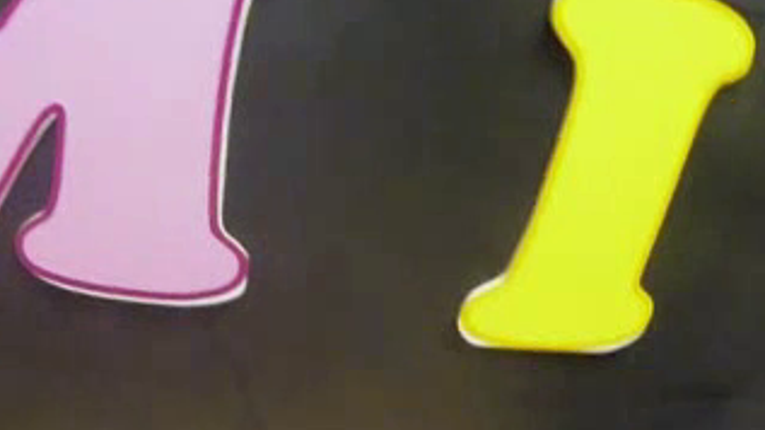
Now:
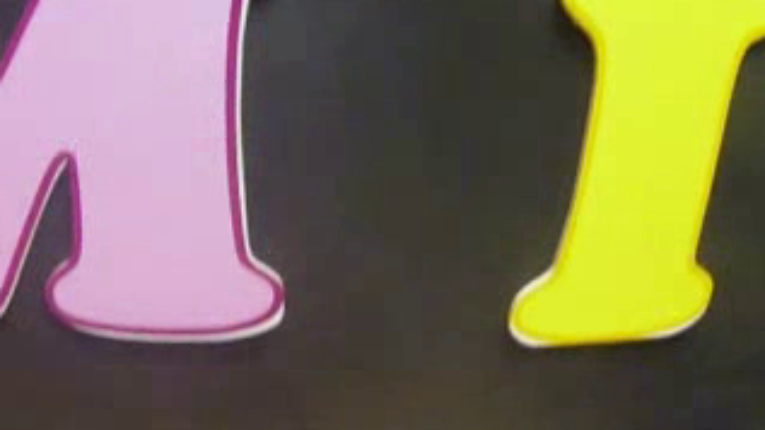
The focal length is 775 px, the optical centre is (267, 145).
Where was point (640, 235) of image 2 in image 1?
[592, 253]
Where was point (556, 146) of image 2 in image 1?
[526, 158]
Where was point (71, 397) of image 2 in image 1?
[24, 349]
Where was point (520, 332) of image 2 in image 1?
[466, 332]
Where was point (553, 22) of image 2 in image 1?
[541, 41]
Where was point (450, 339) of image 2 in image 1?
[400, 331]
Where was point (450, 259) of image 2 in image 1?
[410, 254]
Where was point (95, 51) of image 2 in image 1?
[99, 13]
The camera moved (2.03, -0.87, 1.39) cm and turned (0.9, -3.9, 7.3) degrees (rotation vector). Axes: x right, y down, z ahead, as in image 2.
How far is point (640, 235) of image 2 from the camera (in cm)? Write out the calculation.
Match in image 1: (592, 253)
Lens distortion: too large to triangulate
Depth ≈ 46.4 cm
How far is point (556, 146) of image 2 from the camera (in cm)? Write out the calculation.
Match in image 1: (526, 158)
Lens distortion: too large to triangulate
Depth ≈ 44.9 cm
